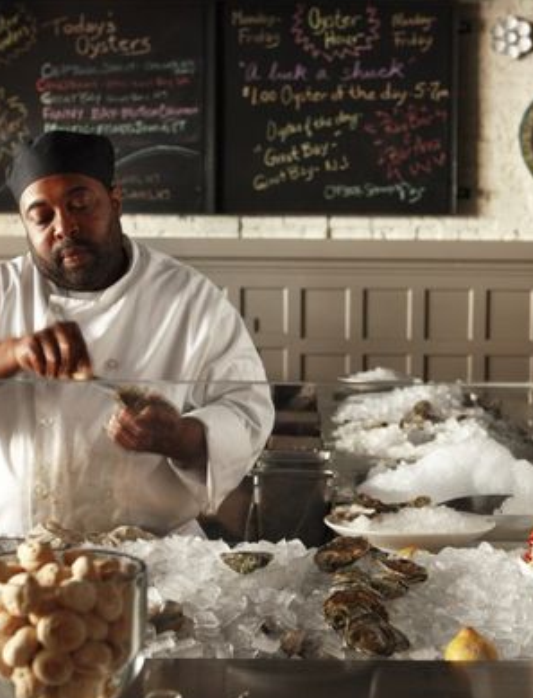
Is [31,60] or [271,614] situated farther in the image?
[31,60]

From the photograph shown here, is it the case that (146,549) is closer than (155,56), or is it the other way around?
(146,549)

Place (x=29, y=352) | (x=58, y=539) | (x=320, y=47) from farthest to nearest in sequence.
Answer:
(x=320, y=47) → (x=29, y=352) → (x=58, y=539)

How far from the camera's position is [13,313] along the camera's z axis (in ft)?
8.49

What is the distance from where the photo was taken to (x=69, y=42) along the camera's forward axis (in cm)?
663

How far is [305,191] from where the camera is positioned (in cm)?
665

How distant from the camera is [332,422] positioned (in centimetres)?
151

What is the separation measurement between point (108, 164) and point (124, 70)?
4.10 m

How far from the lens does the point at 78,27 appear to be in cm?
664

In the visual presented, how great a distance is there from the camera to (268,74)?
6620 mm

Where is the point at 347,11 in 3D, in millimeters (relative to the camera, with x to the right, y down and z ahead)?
(419, -1747, 6602)

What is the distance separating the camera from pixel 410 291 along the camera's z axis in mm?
6682

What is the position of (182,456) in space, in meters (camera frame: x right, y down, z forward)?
(-0.09, 0.11, 1.33)

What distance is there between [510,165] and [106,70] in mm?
2173

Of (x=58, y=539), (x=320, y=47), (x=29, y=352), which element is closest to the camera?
(x=58, y=539)

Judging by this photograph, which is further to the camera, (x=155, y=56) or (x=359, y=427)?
(x=155, y=56)

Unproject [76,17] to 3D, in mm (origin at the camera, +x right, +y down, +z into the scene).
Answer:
(-987, -1722, 6638)

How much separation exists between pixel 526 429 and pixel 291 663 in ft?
2.33

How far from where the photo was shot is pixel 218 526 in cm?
136

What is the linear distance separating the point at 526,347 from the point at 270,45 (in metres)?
2.07

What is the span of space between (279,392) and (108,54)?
18.1ft

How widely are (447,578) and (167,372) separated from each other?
114 centimetres

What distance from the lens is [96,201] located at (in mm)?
2615
